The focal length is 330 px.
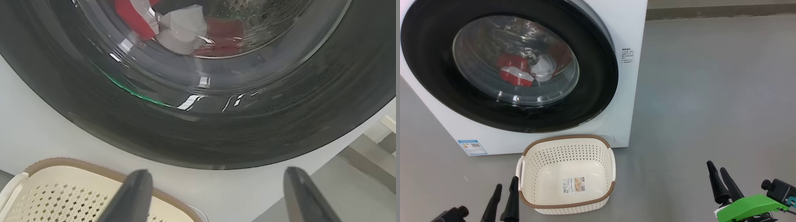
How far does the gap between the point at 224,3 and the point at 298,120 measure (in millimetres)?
189

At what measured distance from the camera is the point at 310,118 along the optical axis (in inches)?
14.59

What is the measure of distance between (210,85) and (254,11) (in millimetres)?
116

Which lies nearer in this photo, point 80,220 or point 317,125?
point 317,125

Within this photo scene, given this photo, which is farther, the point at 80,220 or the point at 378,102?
the point at 80,220

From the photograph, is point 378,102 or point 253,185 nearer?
point 378,102

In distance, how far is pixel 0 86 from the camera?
0.428 m

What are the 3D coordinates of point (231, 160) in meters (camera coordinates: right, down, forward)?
(0.042, 0.063, 0.405)

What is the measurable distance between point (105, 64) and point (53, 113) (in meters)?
0.123

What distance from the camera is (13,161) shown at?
0.502m

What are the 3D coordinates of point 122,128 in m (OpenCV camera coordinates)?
(-0.089, 0.022, 0.397)

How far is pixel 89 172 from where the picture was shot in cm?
47.4

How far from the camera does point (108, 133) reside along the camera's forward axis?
15.93 inches

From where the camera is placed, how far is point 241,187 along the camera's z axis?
0.496 meters

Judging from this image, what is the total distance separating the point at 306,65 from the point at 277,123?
0.236 ft

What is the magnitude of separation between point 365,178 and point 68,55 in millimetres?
1370

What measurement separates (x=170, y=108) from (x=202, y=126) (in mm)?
43

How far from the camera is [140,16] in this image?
441 millimetres

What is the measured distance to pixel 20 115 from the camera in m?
0.452

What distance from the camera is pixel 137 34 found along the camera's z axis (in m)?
0.442

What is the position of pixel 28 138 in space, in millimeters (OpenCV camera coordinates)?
(-239, 41, 475)
